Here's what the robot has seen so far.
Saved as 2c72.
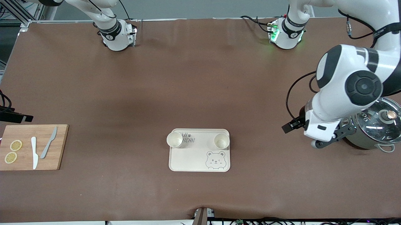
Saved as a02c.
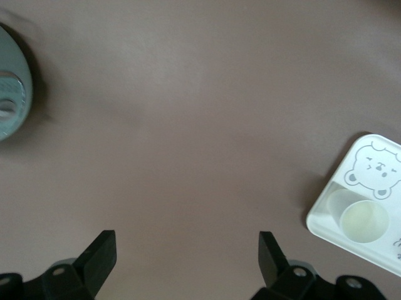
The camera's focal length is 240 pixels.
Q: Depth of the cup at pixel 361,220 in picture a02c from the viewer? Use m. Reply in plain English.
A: The distance from the camera to the cup at pixel 361,220 in picture a02c is 0.393 m.
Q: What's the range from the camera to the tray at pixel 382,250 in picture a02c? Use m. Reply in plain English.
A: The estimated depth of the tray at pixel 382,250 in picture a02c from the camera is 0.476 m.
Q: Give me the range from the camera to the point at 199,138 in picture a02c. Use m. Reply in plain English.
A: In camera coordinates, the point at 199,138 in picture a02c has a depth of 0.472 m.
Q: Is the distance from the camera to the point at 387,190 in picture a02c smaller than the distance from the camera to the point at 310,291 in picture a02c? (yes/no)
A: No
